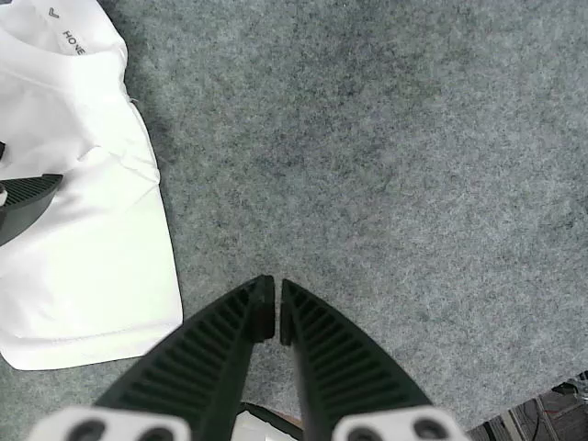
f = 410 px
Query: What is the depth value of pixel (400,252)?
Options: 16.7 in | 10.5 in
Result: 10.5 in
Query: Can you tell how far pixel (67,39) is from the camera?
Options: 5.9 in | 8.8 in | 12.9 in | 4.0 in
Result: 8.8 in
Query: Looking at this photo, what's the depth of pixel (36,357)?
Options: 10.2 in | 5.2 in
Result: 10.2 in
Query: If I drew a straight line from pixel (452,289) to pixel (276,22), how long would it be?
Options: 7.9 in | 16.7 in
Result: 7.9 in
